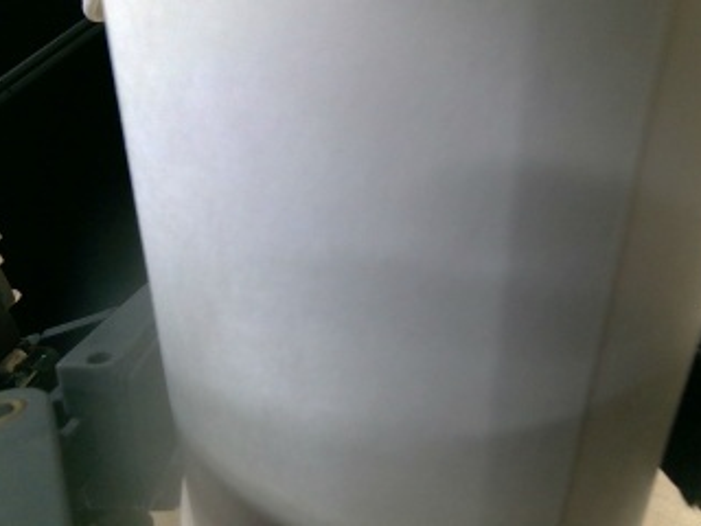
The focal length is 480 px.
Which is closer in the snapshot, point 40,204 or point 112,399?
point 112,399

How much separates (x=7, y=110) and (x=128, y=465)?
1.275m

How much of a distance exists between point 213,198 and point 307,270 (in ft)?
0.041

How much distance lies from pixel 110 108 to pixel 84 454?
1313 mm

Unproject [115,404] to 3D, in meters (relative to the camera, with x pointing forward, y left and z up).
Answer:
(0.064, 0.032, -0.019)

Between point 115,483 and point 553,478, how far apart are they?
60 mm

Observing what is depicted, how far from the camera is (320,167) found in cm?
4.5

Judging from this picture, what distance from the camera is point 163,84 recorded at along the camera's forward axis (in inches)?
1.90

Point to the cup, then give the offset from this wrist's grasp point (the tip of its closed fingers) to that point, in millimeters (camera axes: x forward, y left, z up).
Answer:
(404, 253), offset (-66, 4, 9)

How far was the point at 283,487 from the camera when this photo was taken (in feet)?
0.198

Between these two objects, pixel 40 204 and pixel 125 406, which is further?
pixel 40 204

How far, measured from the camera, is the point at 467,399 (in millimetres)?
51

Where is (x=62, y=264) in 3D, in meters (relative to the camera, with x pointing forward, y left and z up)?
(1.117, 0.680, -0.002)

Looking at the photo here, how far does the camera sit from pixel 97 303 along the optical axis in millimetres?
1167

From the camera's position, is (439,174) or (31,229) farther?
(31,229)

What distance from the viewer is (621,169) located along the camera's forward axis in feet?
0.141

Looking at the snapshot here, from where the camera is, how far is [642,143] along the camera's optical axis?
4.2 cm

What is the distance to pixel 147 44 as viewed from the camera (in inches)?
1.89
